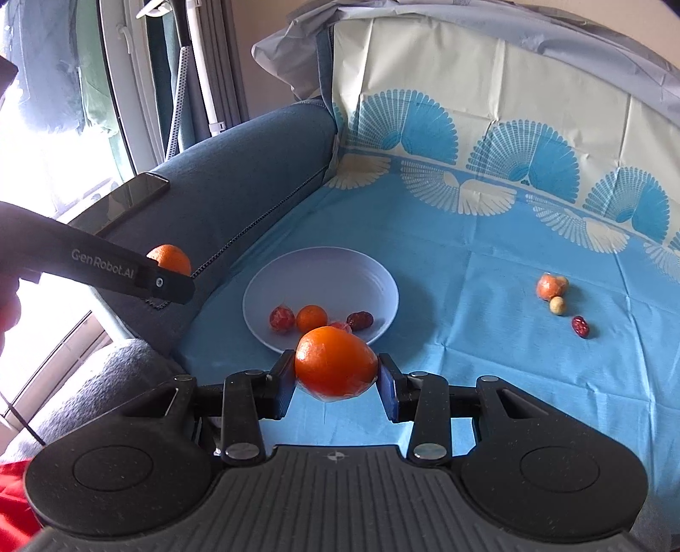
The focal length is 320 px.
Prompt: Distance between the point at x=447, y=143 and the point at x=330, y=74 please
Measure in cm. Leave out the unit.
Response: 33.3

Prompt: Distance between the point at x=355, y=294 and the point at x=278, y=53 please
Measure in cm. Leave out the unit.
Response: 66.3

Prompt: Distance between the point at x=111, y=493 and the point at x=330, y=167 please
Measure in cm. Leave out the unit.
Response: 73.7

